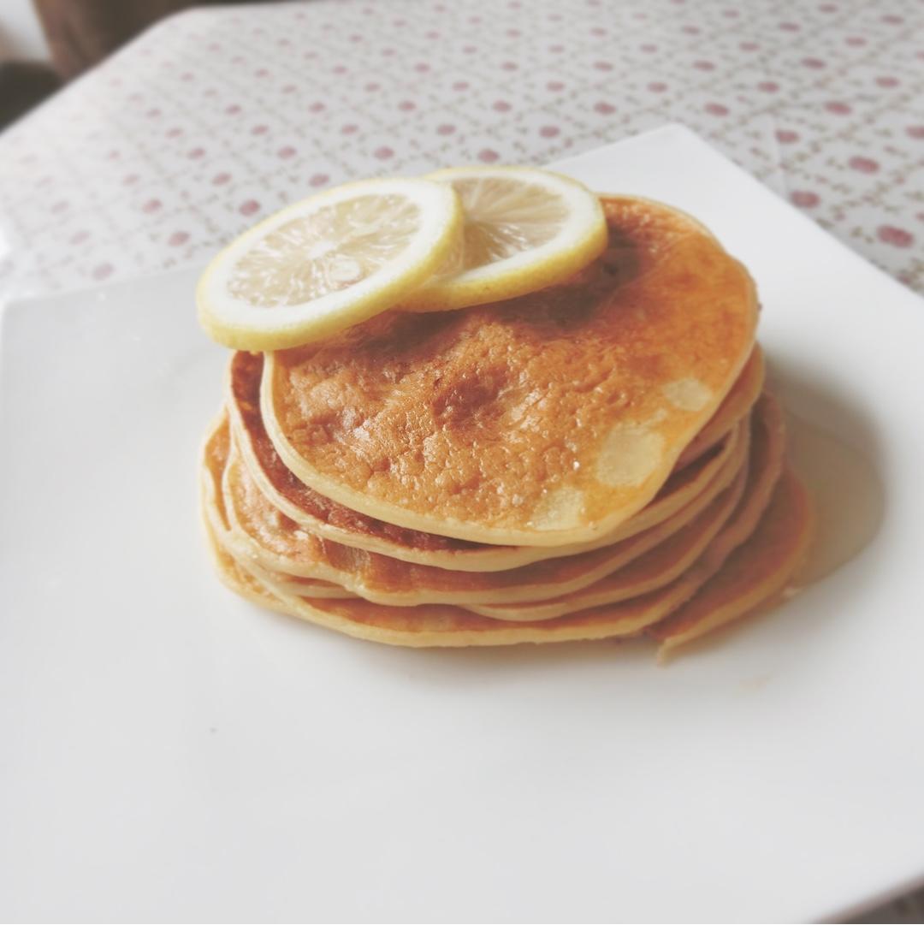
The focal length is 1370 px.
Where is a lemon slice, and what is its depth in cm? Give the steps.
Position in the image: (328, 262)
Opposite edges: (200, 321), (459, 203)
Span in the image = √((459 - 200)² + (321 - 203)²) = 285 px
Real span ≈ 6.1 cm
Distance from the camera = focal length · real span / span in the image = 1370 · 6.1 / 285 = 29.3 cm
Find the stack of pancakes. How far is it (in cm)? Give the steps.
Position in the image: (521, 460)
Opposite edges: (206, 512), (779, 414)
Span in the image = √((779 - 206)² + (512 - 414)²) = 581 px
Real span ≈ 11.7 cm
Distance from the camera = focal length · real span / span in the image = 1370 · 11.7 / 581 = 27.6 cm
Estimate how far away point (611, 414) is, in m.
0.27
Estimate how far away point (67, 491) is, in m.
0.31
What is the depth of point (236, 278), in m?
0.30
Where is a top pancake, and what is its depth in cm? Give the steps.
Position in the image: (524, 393)
Opposite edges: (291, 467), (753, 316)
Span in the image = √((753 - 291)² + (467 - 316)²) = 486 px
Real span ≈ 9.7 cm
Distance from the camera = focal length · real span / span in the image = 1370 · 9.7 / 486 = 27.3 cm
